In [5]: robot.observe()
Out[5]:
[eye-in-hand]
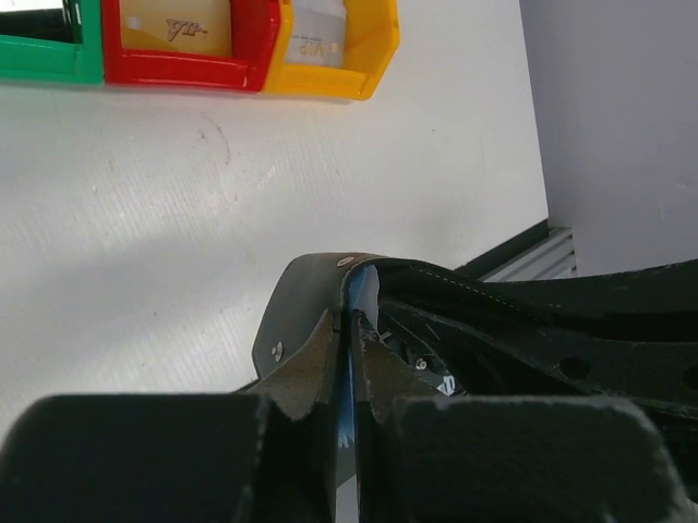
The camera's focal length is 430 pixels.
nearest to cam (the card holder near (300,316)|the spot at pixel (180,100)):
The card holder near (300,316).
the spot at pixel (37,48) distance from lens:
10 inches.
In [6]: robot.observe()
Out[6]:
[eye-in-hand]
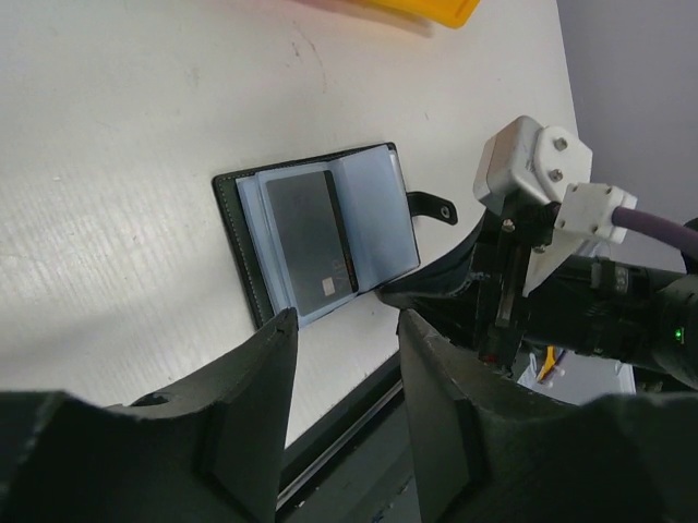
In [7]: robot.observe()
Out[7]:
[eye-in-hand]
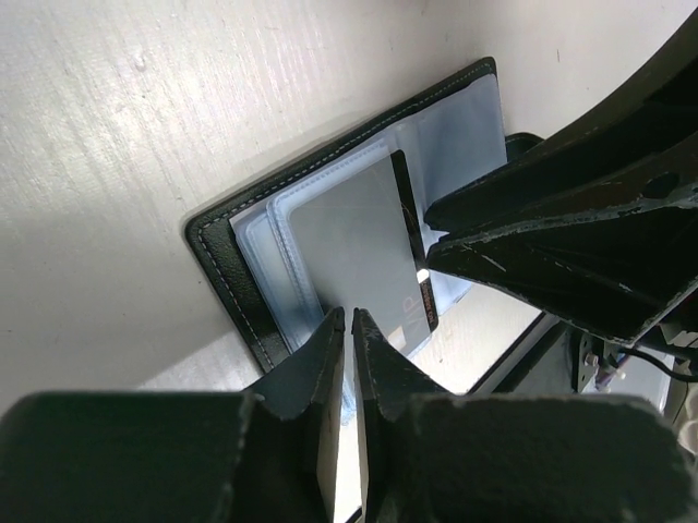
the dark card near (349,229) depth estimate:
6 inches.
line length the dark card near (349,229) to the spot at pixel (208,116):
2 inches.
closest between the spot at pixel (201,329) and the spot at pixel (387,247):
The spot at pixel (201,329).
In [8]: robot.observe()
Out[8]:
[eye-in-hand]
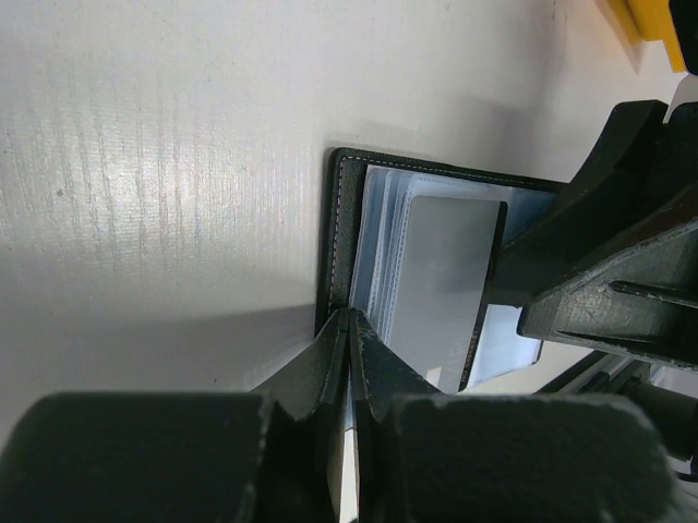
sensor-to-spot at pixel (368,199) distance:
5 inches.
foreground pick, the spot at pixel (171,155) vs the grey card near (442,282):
The spot at pixel (171,155).
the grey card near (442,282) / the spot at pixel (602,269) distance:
2 inches.
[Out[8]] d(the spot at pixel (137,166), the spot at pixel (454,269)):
4 inches.
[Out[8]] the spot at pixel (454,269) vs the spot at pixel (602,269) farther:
The spot at pixel (454,269).
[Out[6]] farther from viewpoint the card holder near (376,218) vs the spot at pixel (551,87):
The spot at pixel (551,87).
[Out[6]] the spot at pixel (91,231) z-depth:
8 inches.
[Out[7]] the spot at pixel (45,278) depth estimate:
4 inches.
